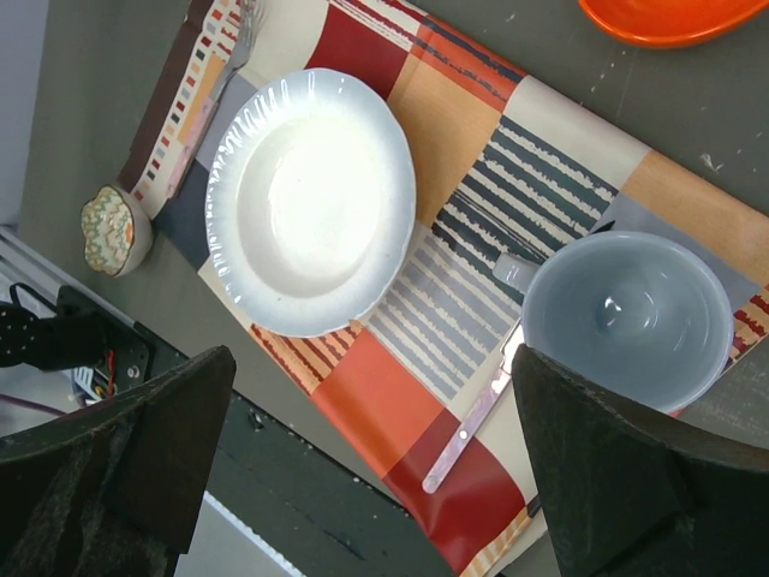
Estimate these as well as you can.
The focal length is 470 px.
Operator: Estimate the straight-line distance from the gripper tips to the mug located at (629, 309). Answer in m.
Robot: 0.194 meters.
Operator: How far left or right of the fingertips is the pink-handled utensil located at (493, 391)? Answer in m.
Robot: Right: 0.081 meters.
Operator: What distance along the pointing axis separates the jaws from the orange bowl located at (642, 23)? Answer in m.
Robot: 0.200 meters.
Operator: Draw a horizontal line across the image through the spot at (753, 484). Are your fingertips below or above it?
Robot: Above.
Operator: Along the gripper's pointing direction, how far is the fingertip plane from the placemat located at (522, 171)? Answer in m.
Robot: 0.187 meters.
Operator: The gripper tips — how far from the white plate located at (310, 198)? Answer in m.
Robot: 0.276 meters.
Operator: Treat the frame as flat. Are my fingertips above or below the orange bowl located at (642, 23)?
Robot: Below.
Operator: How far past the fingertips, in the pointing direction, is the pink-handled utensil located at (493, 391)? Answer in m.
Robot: 0.080 meters.
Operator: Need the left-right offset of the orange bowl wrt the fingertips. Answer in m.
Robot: Right: 0.147 meters.
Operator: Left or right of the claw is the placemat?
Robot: Right.
